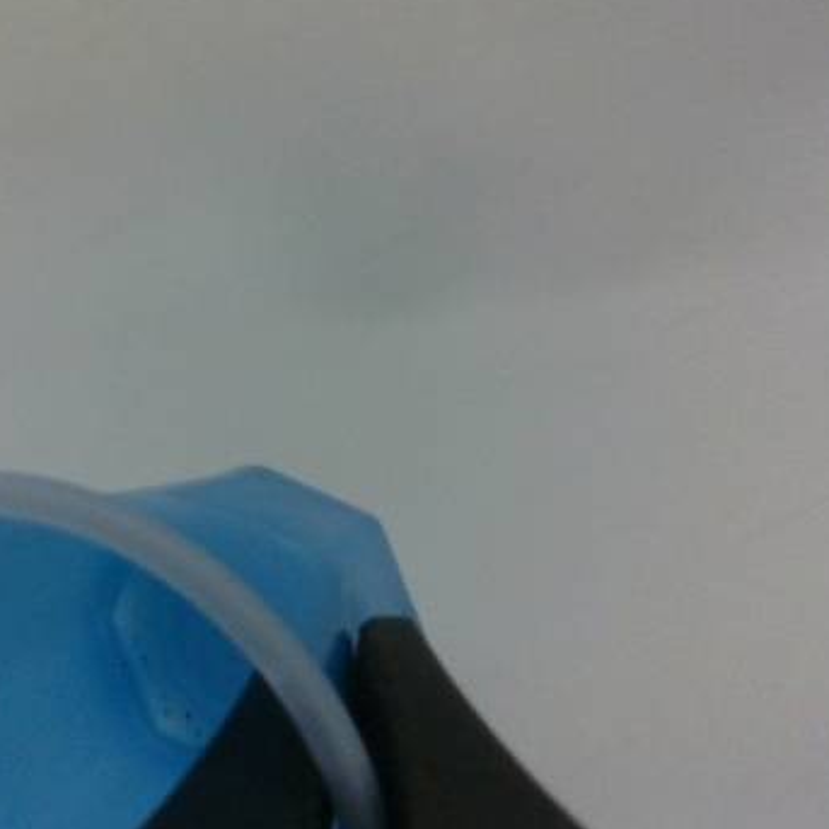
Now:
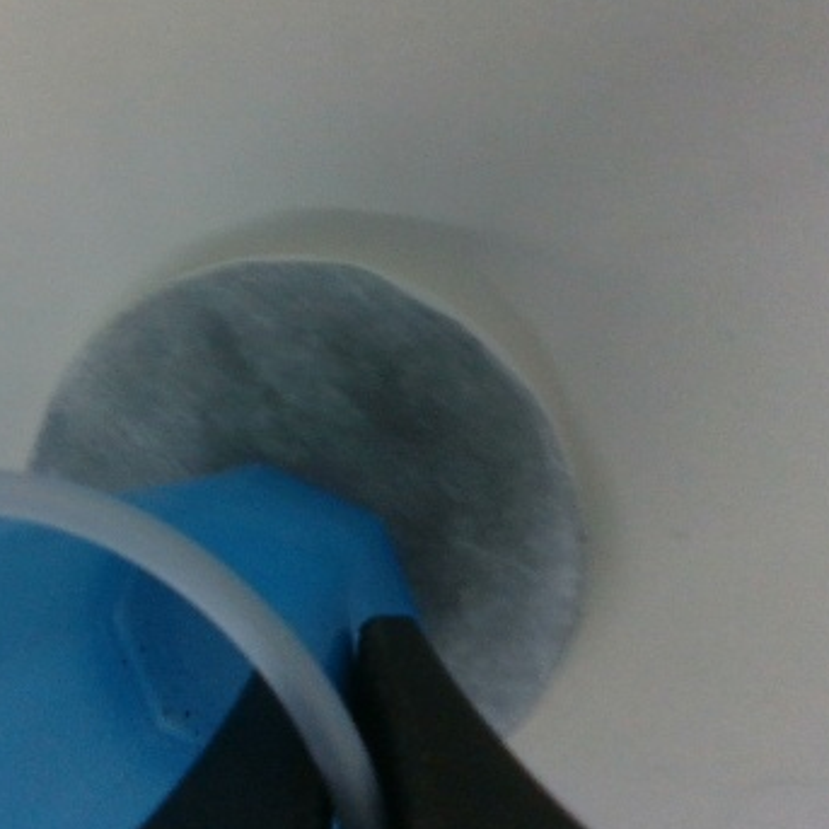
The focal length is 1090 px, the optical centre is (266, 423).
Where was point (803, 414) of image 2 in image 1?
hidden
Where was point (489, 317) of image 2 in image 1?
hidden
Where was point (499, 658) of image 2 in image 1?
out of view
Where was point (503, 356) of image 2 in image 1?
hidden
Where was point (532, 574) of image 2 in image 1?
out of view
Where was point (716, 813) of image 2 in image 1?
out of view
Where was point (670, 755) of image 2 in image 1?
out of view
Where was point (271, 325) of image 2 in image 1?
out of view
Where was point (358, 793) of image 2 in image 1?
on the gripper
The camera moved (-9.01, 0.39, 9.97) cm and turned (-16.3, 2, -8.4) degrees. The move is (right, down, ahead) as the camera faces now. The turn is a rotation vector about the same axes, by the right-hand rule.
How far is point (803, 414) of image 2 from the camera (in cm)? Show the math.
In image 1: hidden, so can't triangulate
Depth by eye ≈ 15.7 cm
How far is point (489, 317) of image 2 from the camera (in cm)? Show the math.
In image 1: hidden, so can't triangulate
Depth by eye ≈ 16.3 cm
